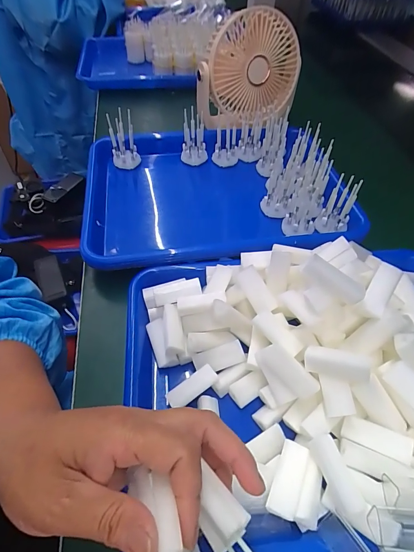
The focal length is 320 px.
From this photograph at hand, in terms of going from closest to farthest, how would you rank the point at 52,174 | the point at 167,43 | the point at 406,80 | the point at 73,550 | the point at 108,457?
the point at 108,457
the point at 73,550
the point at 167,43
the point at 52,174
the point at 406,80

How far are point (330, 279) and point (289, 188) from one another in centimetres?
19.7

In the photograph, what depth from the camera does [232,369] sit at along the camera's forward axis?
28.8 centimetres

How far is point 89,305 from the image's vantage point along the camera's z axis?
359 millimetres

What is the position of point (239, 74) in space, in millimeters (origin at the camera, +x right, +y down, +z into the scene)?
(49, -301, 483)

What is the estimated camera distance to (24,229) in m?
0.850

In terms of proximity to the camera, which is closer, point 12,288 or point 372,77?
point 12,288

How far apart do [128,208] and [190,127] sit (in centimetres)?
14.8

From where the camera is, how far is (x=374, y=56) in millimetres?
1060

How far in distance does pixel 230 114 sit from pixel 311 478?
50.8 cm

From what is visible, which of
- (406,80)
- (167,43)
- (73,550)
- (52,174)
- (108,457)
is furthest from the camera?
(406,80)

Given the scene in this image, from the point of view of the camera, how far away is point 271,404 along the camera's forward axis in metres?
0.267

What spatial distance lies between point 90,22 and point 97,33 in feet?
0.085

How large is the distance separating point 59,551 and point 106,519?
0.112m

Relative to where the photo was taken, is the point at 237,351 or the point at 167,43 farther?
the point at 167,43

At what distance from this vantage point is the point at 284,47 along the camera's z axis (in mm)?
484

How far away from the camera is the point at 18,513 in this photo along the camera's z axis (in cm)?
15.1

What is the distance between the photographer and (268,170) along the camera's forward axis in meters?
0.466

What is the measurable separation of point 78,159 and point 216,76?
702mm

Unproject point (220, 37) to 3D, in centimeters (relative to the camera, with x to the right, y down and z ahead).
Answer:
(1.9, -33.4, 45.4)

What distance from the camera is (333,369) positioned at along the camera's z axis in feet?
0.786

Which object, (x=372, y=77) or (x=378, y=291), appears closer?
(x=378, y=291)

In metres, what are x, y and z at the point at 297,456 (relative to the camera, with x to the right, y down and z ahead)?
(0.065, 0.129, 0.231)
